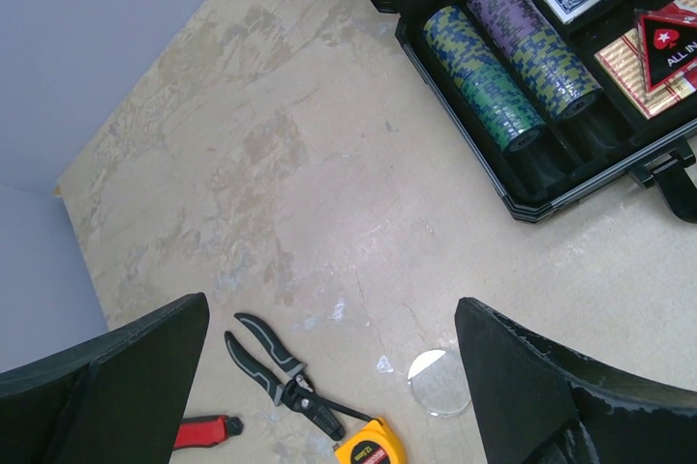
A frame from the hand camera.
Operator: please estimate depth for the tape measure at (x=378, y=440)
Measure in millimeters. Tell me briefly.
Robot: About 375mm from the camera.
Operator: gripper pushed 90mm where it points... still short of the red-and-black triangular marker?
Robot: yes
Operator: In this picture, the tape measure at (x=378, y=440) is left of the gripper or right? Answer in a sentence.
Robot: It's right for the tape measure at (x=378, y=440).
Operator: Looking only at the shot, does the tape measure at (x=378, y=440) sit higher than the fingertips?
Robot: No.
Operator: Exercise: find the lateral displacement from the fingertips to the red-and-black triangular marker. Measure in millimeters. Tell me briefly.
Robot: About 237mm right, I think.
